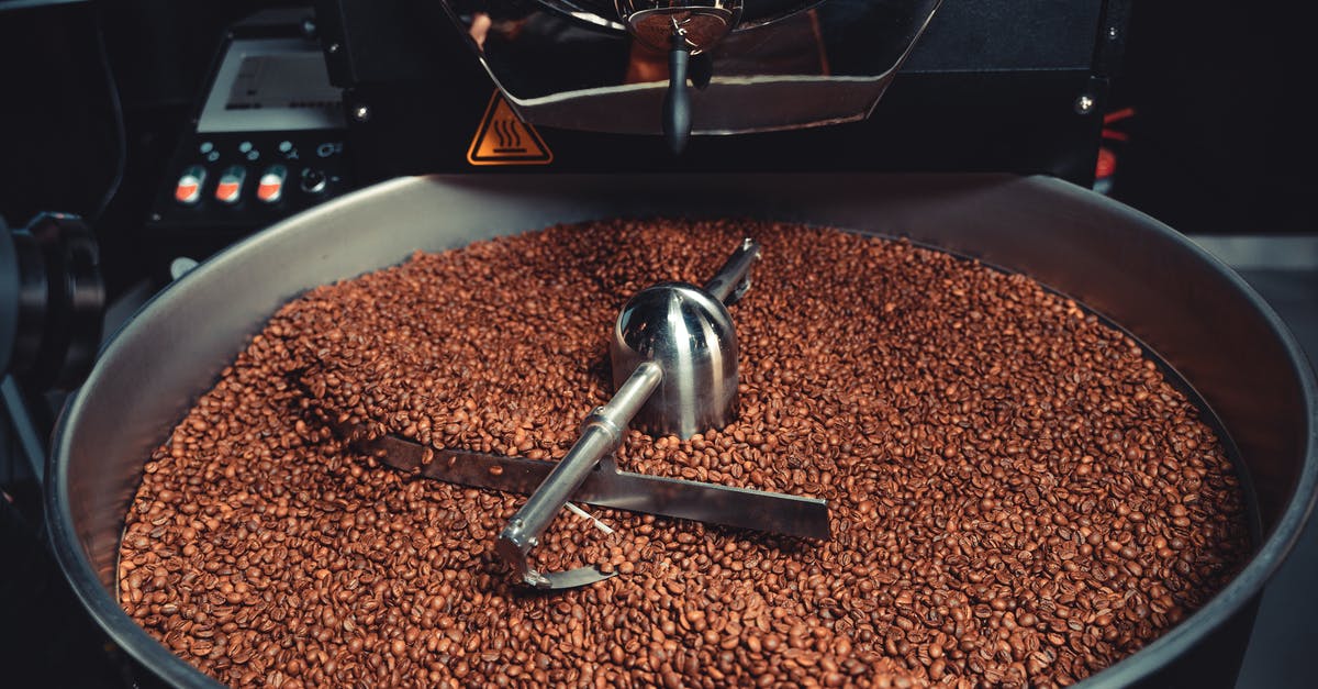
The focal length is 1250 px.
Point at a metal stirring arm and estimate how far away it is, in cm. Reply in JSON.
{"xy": [614, 429], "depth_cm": 61.7}
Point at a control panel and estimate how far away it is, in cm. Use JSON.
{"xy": [255, 142], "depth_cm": 85.9}
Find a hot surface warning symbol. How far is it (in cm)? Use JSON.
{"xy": [506, 139], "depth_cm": 81.4}
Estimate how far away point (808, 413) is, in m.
0.717
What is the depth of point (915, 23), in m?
0.713
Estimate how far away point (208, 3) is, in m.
1.013
